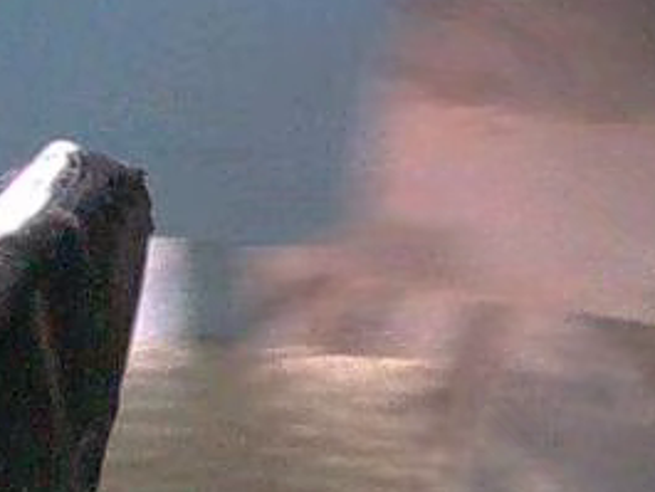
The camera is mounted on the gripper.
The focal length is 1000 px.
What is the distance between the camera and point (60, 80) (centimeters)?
44.8 centimeters

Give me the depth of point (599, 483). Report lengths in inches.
35.3 inches

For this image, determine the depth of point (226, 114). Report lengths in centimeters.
44.9 centimeters

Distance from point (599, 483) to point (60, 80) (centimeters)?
63.9 centimeters

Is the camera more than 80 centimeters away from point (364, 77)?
No

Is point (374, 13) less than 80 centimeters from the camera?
Yes

